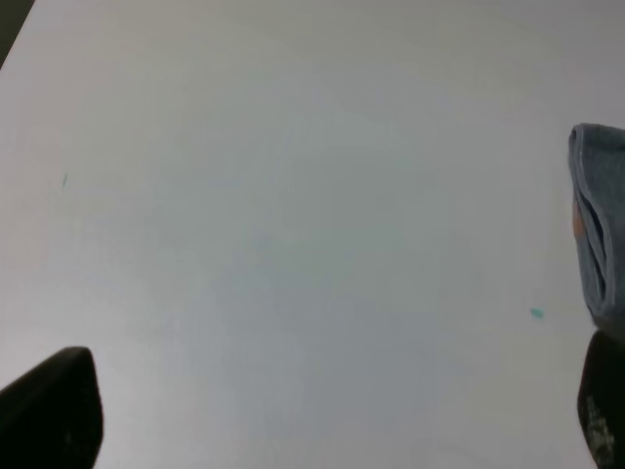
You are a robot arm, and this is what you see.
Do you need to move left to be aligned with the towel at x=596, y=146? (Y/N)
N
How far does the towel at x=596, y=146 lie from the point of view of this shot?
It's about 44.2 cm away.
